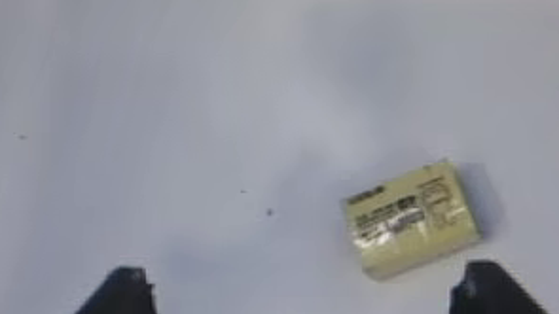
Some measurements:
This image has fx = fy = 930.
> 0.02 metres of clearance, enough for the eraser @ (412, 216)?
No
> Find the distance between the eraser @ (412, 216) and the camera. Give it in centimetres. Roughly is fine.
Looks like 25 centimetres.
